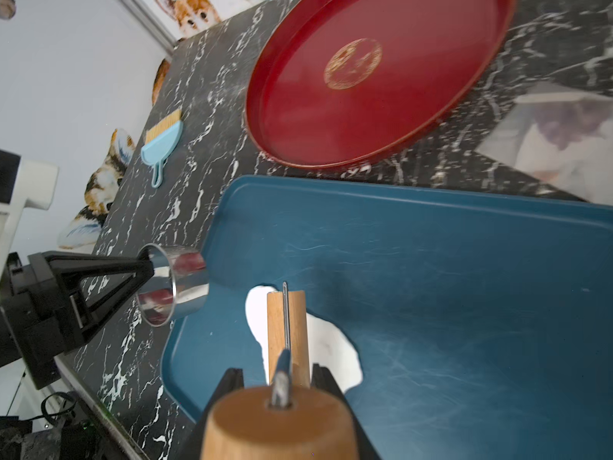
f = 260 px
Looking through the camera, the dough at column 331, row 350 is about 230 millimeters away.
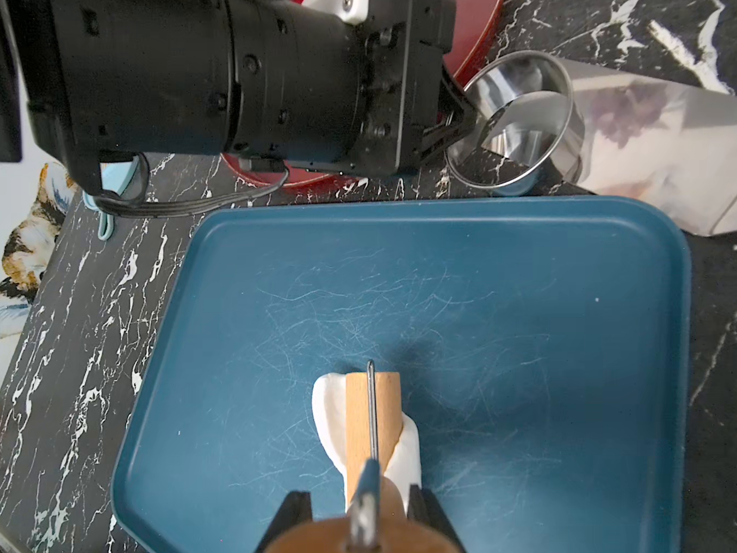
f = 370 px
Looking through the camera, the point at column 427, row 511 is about 86 millimeters away.
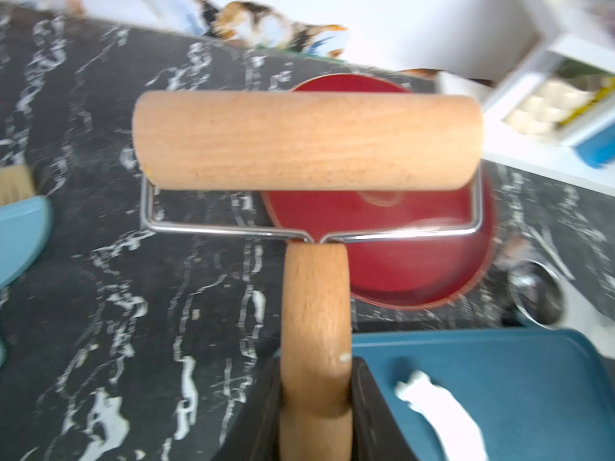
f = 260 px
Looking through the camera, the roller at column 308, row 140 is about 78 millimeters away.
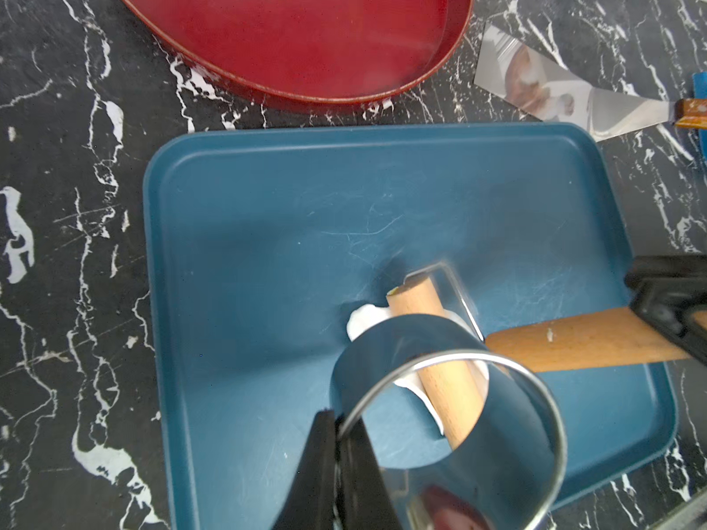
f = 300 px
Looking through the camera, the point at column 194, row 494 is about 163 millimeters away.
